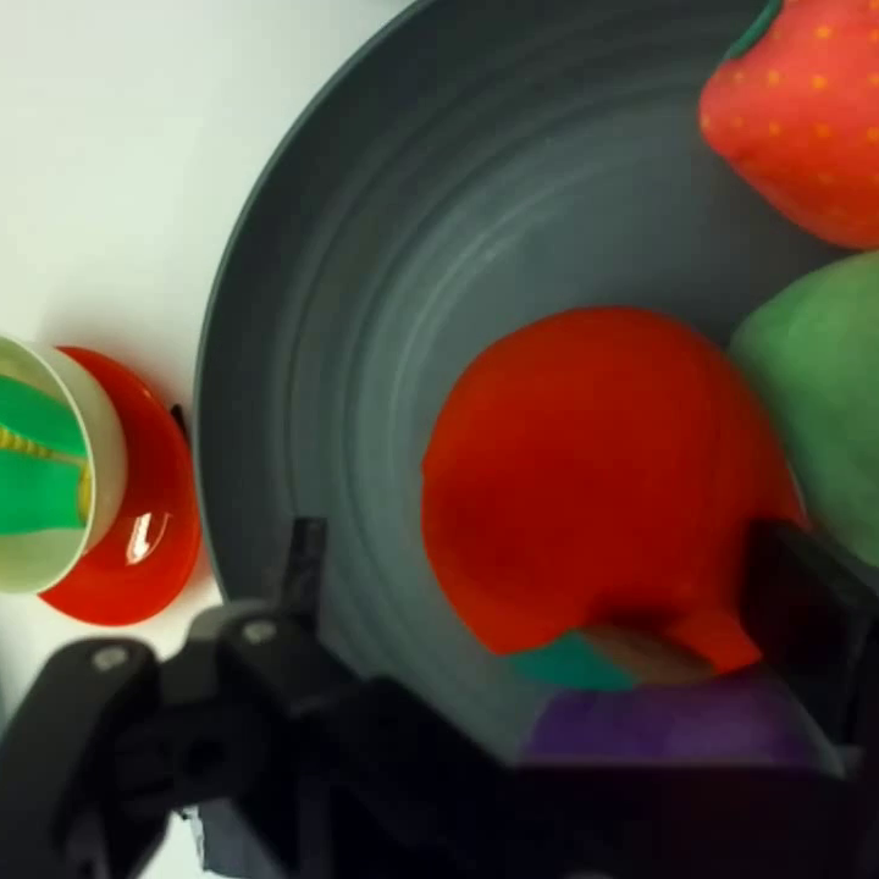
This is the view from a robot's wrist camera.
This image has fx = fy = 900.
Which way should the red apple plush toy @ [598, 476] slide to get farther from the centre of the photo, left or right?
Right.
If the image centre were the origin and the x-axis pointed right, would the red apple plush toy @ [598, 476]'s x value be negative or positive?
Positive.
